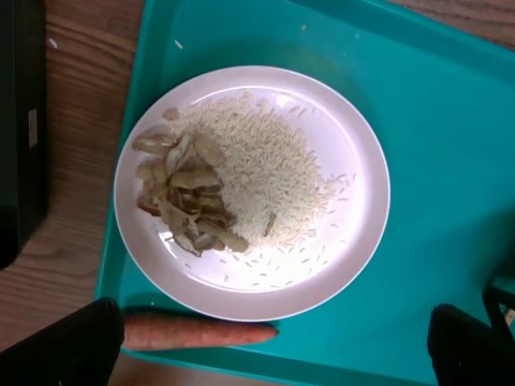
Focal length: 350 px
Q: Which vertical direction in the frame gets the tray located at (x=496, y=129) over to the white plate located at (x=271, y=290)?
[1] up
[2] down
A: [2] down
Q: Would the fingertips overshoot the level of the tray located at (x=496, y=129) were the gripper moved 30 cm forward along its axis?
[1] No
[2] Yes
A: [2] Yes
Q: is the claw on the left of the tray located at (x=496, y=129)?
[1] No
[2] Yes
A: [2] Yes
